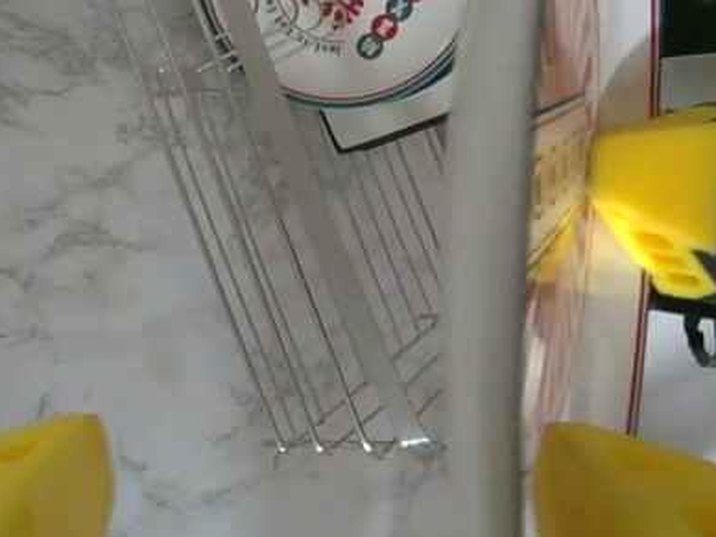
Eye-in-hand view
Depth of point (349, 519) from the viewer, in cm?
Approximately 43.9 centimeters
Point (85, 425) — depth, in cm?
Approximately 8.6 centimeters
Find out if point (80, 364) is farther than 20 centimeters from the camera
Yes
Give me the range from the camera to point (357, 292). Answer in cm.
Approximately 31.0 centimeters
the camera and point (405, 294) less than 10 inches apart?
No
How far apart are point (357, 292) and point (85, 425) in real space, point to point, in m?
Approximately 0.226 meters
